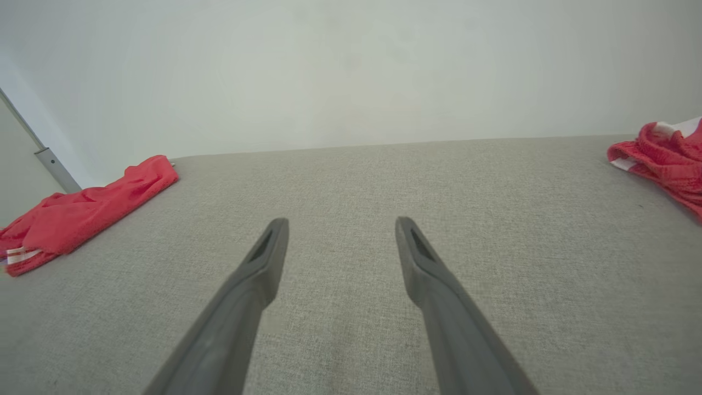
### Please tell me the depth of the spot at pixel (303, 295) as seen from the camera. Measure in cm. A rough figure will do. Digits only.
20

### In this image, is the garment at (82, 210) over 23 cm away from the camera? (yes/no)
Yes.

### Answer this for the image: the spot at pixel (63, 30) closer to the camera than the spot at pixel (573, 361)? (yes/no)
No.

